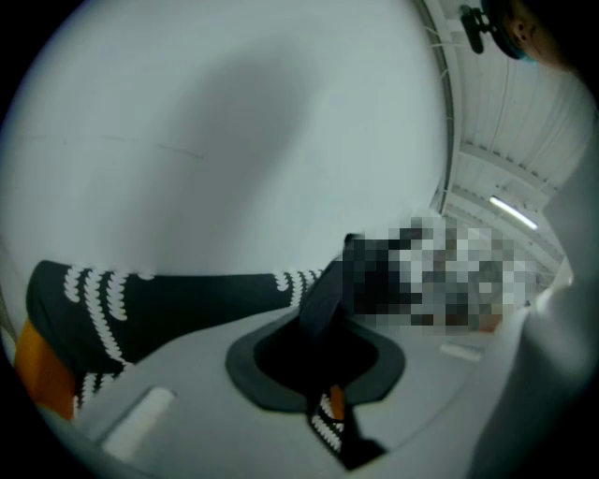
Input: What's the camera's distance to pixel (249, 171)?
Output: I'd estimate 0.290 meters.
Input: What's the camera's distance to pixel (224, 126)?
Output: I'd estimate 0.208 meters.
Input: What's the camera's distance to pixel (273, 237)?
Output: I'd estimate 0.437 meters.
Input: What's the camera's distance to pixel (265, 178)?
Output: I'd estimate 0.322 meters.
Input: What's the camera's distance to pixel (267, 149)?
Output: I'd estimate 0.286 meters.
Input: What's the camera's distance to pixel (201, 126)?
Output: I'd estimate 0.184 meters.
